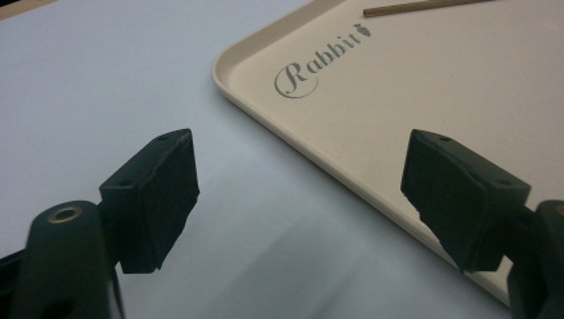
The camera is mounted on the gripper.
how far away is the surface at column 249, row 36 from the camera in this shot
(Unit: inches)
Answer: 8.3 inches
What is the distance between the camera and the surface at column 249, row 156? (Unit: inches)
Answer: 6.6 inches
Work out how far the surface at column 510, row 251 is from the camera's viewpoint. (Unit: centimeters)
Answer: 7.0 centimeters
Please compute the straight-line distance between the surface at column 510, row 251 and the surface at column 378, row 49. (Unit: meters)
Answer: 0.175 meters
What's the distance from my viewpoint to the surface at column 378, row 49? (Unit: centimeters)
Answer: 21.1 centimeters
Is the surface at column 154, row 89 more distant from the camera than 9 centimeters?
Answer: Yes
